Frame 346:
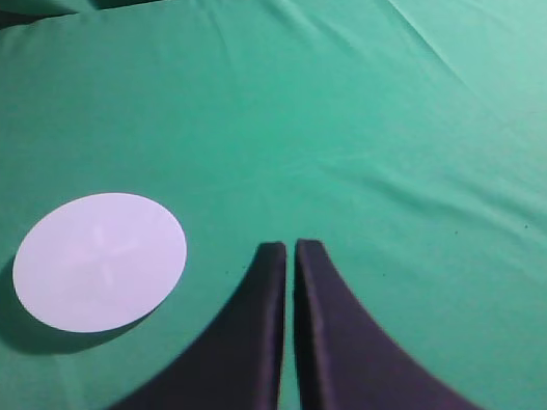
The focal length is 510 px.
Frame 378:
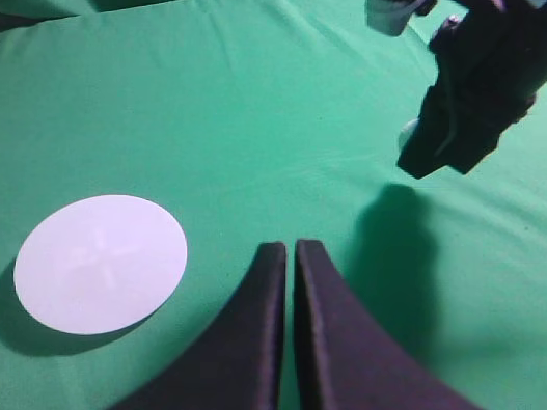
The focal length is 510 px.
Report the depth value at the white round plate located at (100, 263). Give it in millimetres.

Close to 372mm.

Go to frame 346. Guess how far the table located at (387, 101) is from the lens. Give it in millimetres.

About 507mm.

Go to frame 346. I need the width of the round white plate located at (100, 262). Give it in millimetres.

Something like 118mm.

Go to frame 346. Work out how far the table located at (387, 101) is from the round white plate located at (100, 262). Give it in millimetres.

Looks like 301mm.

